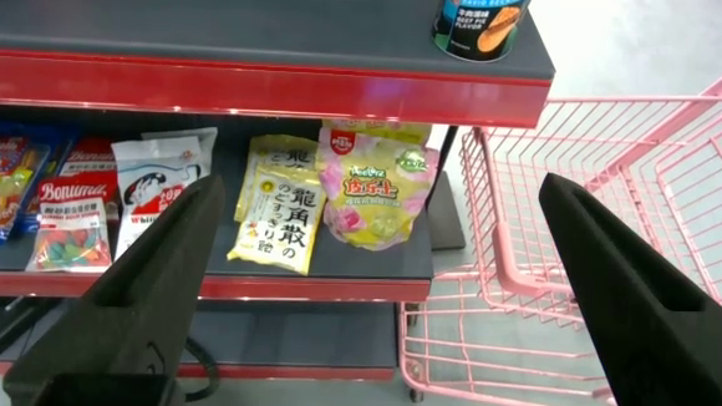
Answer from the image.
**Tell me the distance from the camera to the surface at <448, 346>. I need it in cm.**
Approximately 108.4 cm

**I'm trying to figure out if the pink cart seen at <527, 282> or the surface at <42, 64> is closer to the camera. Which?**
The surface at <42, 64>

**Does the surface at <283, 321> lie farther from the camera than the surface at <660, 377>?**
Yes

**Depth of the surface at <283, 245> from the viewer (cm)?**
Approximately 65.8 cm

